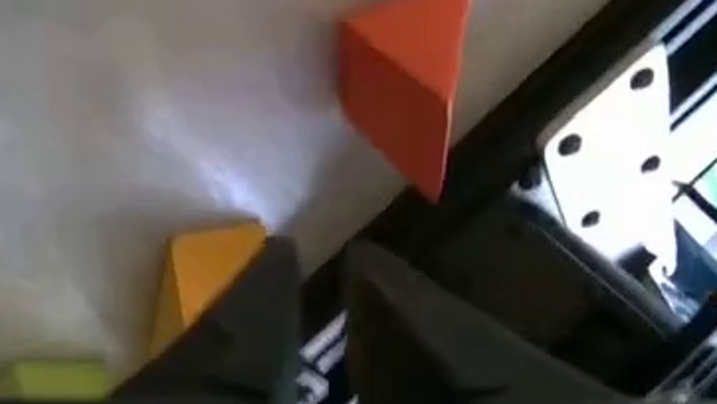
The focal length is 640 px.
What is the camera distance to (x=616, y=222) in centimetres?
26.5

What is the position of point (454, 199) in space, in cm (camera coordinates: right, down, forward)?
(2.9, -0.1, 20.8)

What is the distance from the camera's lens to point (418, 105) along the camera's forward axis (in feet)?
0.488

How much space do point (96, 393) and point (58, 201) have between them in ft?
0.200

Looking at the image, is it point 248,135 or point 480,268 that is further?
point 480,268

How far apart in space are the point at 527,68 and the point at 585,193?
50 millimetres

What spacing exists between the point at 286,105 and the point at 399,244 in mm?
66

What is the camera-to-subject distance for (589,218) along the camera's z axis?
24.6cm

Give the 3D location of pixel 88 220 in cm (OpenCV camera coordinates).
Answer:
(-6.6, 0.5, 15.0)

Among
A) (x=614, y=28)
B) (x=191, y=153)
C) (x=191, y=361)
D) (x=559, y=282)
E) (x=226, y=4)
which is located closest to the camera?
(x=191, y=361)

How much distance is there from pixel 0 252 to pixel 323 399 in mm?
114

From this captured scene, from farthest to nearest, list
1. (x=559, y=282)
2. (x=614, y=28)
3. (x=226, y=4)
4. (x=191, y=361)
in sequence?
(x=614, y=28)
(x=559, y=282)
(x=226, y=4)
(x=191, y=361)

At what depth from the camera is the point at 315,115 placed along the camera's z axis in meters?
0.172

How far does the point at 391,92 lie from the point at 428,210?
0.064 metres

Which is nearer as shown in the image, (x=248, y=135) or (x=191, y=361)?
(x=191, y=361)

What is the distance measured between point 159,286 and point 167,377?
0.411 ft

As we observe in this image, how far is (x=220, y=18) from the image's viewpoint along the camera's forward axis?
0.137 metres

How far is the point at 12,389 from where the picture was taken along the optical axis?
0.160 meters

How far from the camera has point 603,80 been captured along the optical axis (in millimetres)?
207

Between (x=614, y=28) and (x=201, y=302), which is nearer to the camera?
(x=201, y=302)

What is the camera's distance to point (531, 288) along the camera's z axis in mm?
186

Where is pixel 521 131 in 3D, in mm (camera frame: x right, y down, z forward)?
(50, -22, 208)

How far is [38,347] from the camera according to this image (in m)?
0.167
